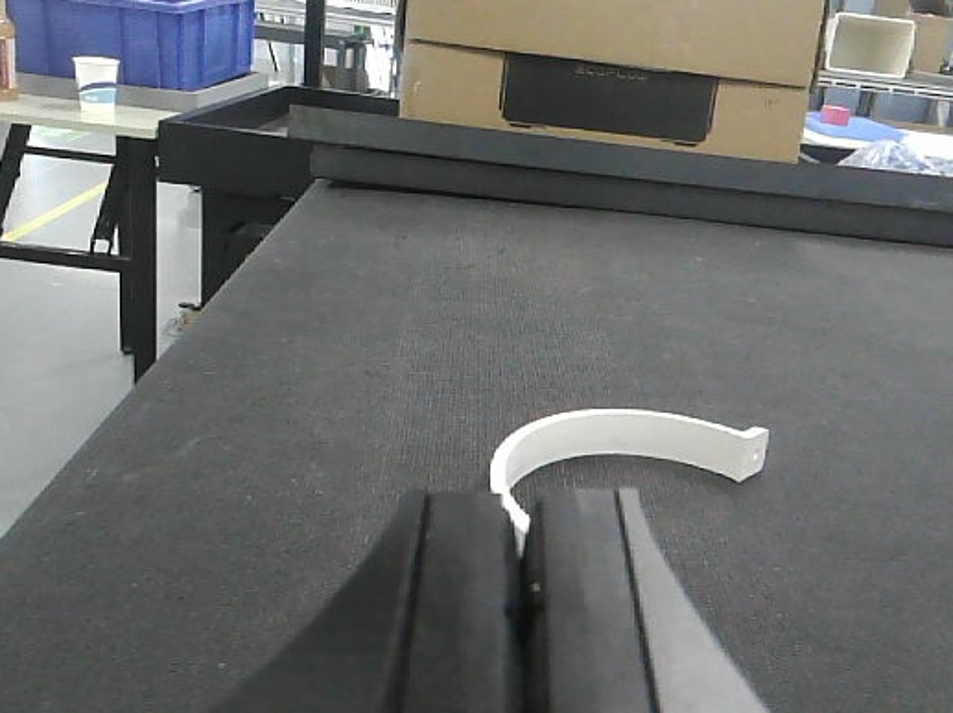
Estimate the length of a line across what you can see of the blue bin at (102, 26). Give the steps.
Actual size ≈ 42.9 cm
Endpoints: (12, 17), (252, 43)
Apparent size = √((252 − 12)² + (43 − 17)²) = 241 px
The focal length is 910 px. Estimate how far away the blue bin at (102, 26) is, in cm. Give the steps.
Depth = focal length × actual size ÷ apparent size = 910 × 42.9 ÷ 241 = 162.0 cm
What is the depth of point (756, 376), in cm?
60.9
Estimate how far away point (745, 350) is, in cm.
65.4
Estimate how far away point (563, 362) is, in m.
0.597
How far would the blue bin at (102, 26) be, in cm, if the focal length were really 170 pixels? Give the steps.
Depth = focal length × actual size ÷ apparent size = 170 × 42.9 ÷ 241 = 30.3 cm
